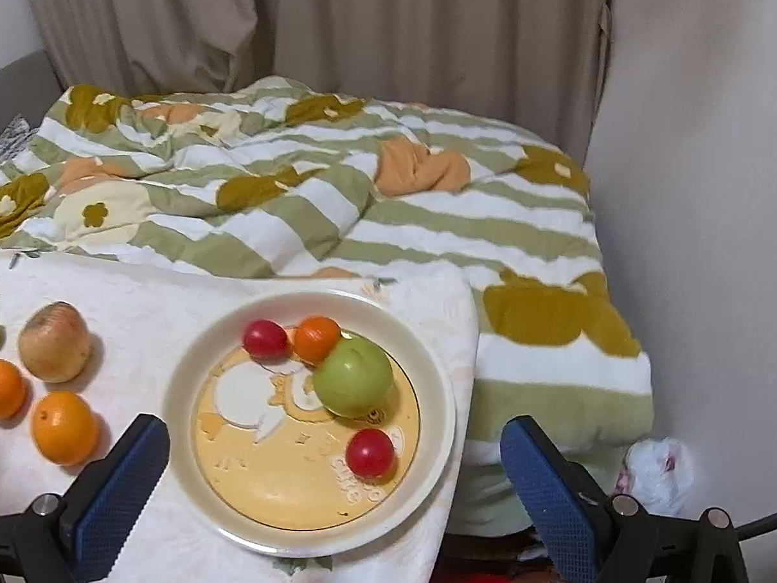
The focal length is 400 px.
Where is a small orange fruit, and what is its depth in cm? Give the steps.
Location: (316, 337)
Endpoints: (298, 357), (330, 319)
Apparent size = sqrt((330 - 298)^2 + (357 - 319)^2) = 50 px
Actual size: about 3.6 cm
Distance = focal length * actual size / apparent size = 400 * 3.6 / 50 = 28.8 cm
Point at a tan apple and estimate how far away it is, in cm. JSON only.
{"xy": [55, 341], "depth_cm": 26.4}
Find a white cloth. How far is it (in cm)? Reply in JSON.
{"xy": [151, 313], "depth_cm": 34.8}
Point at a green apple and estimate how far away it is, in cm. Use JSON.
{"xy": [355, 375], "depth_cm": 24.0}
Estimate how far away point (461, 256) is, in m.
0.62
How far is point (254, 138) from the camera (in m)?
0.98
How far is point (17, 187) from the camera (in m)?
0.83
